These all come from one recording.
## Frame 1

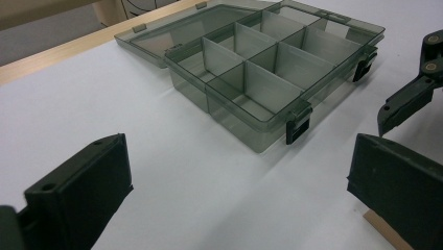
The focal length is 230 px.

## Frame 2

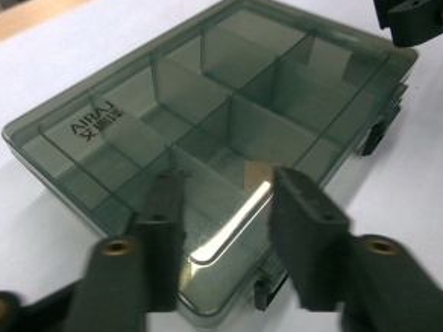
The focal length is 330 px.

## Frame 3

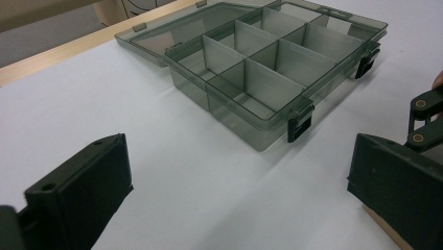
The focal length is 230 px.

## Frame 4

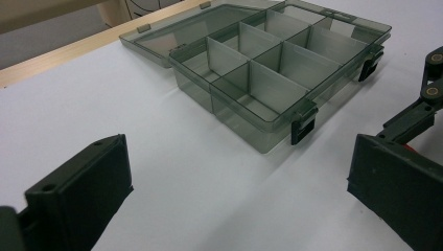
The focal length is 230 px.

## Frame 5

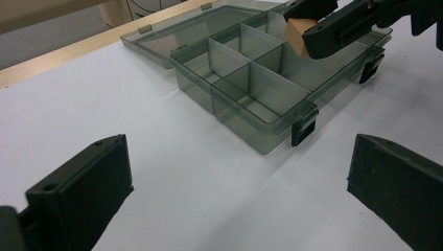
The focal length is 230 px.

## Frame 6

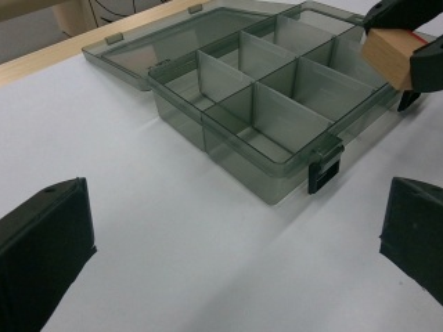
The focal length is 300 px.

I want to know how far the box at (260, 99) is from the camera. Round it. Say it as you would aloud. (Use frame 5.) twenty-two centimetres
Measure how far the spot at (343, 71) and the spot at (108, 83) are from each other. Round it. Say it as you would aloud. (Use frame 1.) twenty-five centimetres
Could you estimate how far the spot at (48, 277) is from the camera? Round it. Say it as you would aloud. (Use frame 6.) seven centimetres
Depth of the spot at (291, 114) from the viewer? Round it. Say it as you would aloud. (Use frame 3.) seventeen centimetres
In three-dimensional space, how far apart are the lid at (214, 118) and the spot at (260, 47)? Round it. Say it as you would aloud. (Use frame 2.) seven centimetres
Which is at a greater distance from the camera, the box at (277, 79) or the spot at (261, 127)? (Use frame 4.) the box at (277, 79)
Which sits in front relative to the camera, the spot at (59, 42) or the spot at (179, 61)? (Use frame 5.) the spot at (179, 61)
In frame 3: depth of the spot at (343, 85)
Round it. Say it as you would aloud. twenty-four centimetres
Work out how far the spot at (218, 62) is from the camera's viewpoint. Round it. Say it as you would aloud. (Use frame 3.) twenty-four centimetres
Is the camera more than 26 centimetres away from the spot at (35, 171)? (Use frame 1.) nope
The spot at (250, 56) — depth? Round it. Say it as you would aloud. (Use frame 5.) twenty-seven centimetres
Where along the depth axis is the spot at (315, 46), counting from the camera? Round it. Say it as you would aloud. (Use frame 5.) fifteen centimetres
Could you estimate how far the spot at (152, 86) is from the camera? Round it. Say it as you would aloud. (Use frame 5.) twenty-six centimetres
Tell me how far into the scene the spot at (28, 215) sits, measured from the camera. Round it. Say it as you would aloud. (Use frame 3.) six centimetres
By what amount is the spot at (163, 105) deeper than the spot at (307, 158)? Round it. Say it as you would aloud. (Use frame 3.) five centimetres
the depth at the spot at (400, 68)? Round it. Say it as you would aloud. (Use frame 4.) twenty-six centimetres
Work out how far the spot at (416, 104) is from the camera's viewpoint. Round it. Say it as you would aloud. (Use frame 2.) twenty-five centimetres
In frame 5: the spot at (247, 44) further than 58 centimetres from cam nope
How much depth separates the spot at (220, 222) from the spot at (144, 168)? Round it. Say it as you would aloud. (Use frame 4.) three centimetres
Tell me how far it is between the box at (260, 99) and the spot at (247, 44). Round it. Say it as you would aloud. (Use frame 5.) eight centimetres
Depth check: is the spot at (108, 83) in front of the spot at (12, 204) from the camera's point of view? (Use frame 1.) nope
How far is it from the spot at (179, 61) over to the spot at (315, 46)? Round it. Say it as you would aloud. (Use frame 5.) twelve centimetres
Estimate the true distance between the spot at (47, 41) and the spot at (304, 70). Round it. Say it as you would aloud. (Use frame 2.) twenty-three centimetres
